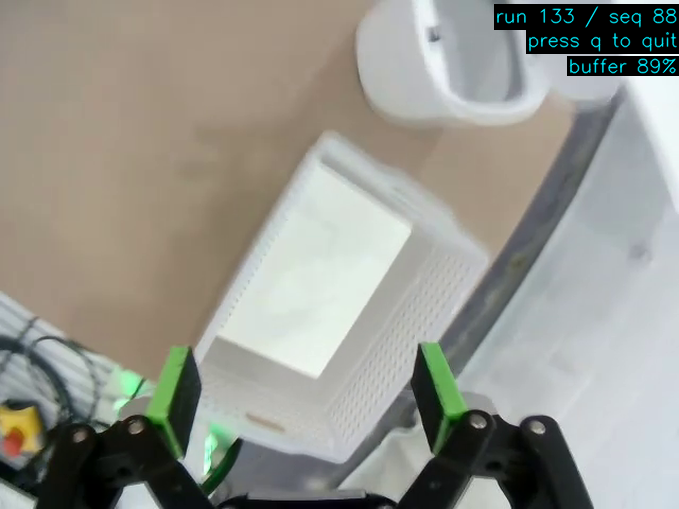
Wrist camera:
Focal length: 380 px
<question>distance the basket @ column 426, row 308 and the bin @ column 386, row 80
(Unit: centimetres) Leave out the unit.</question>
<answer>24.5</answer>
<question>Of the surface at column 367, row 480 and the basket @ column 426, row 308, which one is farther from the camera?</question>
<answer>surface at column 367, row 480</answer>
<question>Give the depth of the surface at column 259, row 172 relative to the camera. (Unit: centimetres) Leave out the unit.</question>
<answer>36.4</answer>
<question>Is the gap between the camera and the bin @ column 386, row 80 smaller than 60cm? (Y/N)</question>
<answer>Y.</answer>
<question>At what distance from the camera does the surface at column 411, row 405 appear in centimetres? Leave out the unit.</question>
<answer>163.7</answer>
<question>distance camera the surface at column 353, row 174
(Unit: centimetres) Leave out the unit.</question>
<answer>38.1</answer>
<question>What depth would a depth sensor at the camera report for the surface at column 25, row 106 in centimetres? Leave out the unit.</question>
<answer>26.7</answer>
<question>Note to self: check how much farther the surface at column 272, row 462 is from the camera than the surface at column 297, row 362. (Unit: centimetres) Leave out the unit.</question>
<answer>112.3</answer>
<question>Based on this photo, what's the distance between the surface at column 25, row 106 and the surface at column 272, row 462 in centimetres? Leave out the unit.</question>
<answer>166.8</answer>
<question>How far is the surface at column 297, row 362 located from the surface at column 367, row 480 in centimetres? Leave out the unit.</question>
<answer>145.8</answer>
